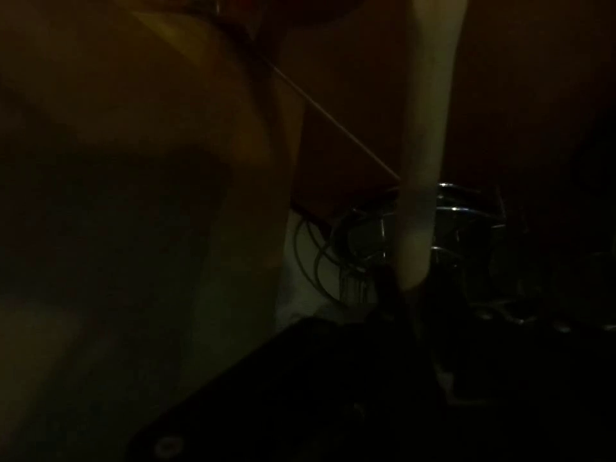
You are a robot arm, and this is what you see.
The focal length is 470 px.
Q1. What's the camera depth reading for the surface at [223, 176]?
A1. 22 cm

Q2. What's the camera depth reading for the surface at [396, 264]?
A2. 15 cm

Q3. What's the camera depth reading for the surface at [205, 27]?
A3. 24 cm

